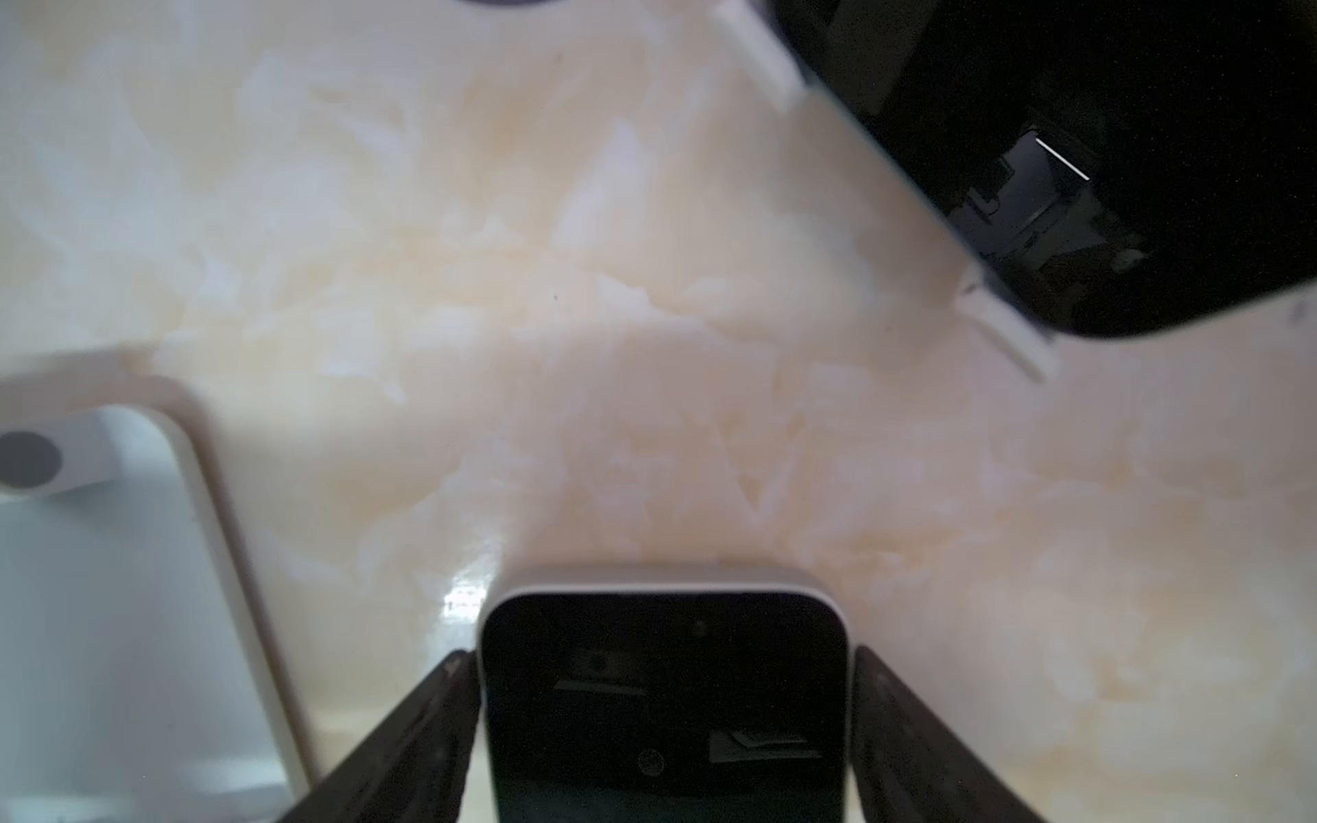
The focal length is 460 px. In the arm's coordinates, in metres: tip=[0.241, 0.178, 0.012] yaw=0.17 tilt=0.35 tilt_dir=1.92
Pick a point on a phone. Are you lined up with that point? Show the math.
Phone: pixel (667, 705)
Going straight down, the gripper lands at: (649, 676)
Error right in the picture ≈ 0.004 m
Error up in the picture ≈ -0.002 m
Picture right, in the arm's axes = (cos(yaw), sin(yaw)) = (cos(0.17), sin(0.17)) = (0.986, 0.169)
Picture up, in the arm's axes = (-sin(yaw), cos(yaw)) = (-0.169, 0.986)
Move = error right * picture right + error up * picture up = 0.004 * (0.986, 0.169) + (-0.002) * (-0.169, 0.986) = (0.004, -0.001) m
Goal = tip + move = (0.241, 0.178) + (0.004, -0.001) = (0.245, 0.177) m
Length of the move = sqrt(0.004^2 + (-0.001)^2) = 0.004 m
Lined up (within 0.02 m)? 0.004 < 0.02, so yes
